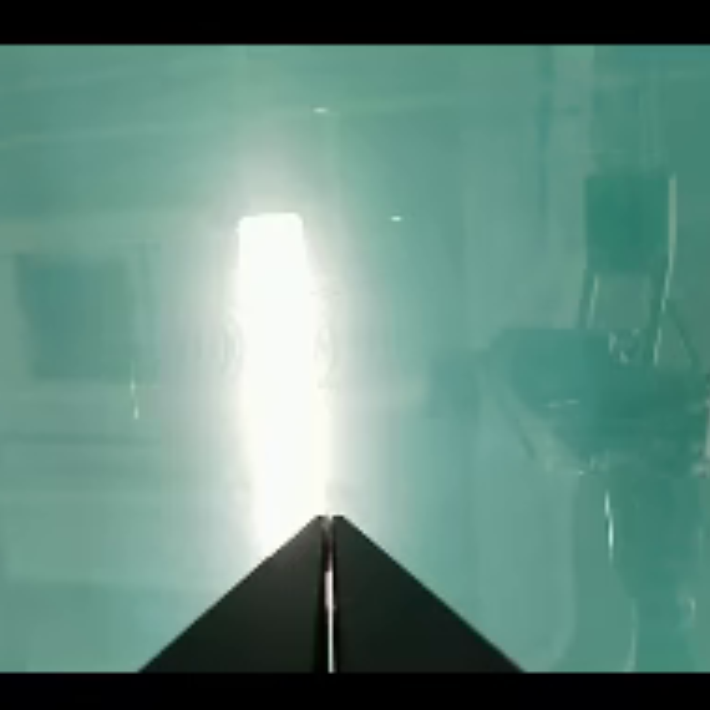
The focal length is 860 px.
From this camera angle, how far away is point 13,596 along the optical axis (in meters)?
0.310

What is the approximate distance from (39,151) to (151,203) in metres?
0.043

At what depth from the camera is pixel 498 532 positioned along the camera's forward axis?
267mm

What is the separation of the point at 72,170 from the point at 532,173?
146 millimetres

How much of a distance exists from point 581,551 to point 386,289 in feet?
0.323

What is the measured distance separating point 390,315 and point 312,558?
0.436 feet

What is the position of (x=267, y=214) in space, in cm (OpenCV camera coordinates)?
(-2.7, -4.4, 26.8)

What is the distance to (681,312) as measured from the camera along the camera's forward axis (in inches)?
9.69

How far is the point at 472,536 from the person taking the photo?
10.58 inches

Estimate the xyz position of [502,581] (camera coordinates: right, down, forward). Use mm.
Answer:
(46, 71, 269)

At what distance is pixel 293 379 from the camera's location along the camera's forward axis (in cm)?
27.4

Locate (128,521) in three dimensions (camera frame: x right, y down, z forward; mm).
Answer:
(-80, 59, 294)

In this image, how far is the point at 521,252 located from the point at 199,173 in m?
0.102

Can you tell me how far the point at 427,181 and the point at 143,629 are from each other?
184mm

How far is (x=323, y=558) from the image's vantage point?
5.58 inches

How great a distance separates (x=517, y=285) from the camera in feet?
0.835

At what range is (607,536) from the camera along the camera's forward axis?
0.853ft

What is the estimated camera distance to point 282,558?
0.140 metres
